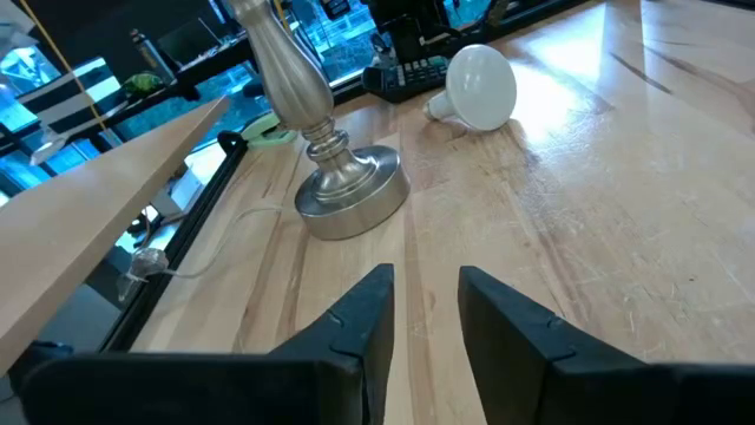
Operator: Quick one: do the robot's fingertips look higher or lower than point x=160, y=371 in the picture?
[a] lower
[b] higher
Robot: b
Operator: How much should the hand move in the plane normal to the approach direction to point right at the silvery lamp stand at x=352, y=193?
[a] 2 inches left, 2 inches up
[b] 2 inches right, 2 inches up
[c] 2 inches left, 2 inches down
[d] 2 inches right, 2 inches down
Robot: c
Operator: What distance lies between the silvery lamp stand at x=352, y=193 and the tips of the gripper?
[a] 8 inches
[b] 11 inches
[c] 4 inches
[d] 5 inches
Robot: b
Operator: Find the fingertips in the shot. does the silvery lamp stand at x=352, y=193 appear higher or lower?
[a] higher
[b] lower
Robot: a
